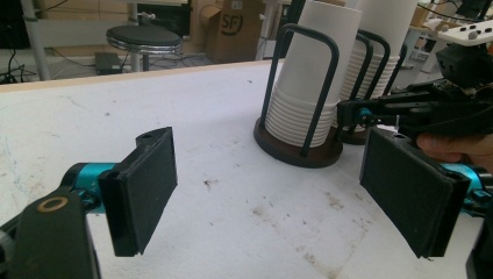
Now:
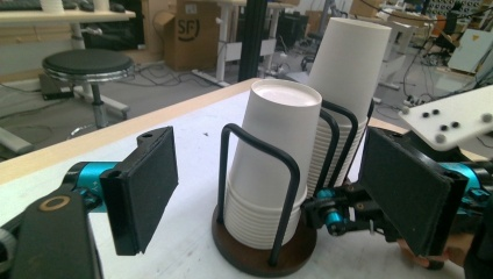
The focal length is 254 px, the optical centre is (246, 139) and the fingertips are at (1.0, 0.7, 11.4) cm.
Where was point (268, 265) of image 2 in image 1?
[299, 155]
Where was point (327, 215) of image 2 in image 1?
[359, 111]
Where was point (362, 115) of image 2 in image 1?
[395, 49]
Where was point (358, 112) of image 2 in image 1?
[392, 42]
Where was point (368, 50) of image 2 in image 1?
out of view
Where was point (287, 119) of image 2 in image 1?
[334, 17]
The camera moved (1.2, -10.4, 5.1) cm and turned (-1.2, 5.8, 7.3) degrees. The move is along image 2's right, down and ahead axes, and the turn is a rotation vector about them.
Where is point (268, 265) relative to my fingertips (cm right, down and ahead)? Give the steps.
Same point in image 1: (299, 155)
Lens distortion: small
Without the rotation = (299, 155) rotated by (1.2, -5.8, -7.3) degrees = (274, 144)
Parallax in y = 144 - 265 = -121 px
Pixels from centre = 144 - 139 = 5 px
Depth = (focal length * move down - pixels from centre * move ahead) / parallax = (254 * (-10.4) - 5 * 5.1) / (-121) = (-2641.6 - 25.5) / (-121) = -2667.1 / (-121) = 22.0 cm
Right of the camera = (x - centre x) * depth / focal length = (268 - 246) * 22.0 / 254 = 1.9 cm
Down from the camera = (y - centre y) * depth / focal length = (265 - 139) * 22.0 / 254 = 10.9 cm
Offset = (right, down, depth) - fingertips = (1.9, 10.9, 22.0) - (1.0, 0.7, 11.4) = (0.9, 10.2, 10.6) cm
Between the fingers? no
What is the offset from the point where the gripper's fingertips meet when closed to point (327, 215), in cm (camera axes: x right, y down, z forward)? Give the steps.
Same point in image 1: (359, 111)
Lens distortion: small
Without the rotation = (359, 111) rotated by (1.2, -5.8, -7.3) degrees = (325, 95)
Parallax in y = 95 - 215 = -120 px
Pixels from centre = 95 - 139 = -44 px
Depth = (focal length * move down - pixels from centre * move ahead) / parallax = (254 * (-10.4) - (-44) * 5.1) / (-120) = (-2641.6 - (-224.4)) / (-120) = -2417.2 / (-120) = 20.1 cm
Right of the camera = (x - centre x) * depth / focal length = (327 - 246) * 20.1 / 254 = 6.4 cm
Down from the camera = (y - centre y) * depth / focal length = (215 - 139) * 20.1 / 254 = 6.0 cm
Offset = (right, down, depth) - fingertips = (6.4, 6.0, 20.1) - (1.0, 0.7, 11.4) = (5.4, 5.3, 8.7) cm
Between the fingers? no
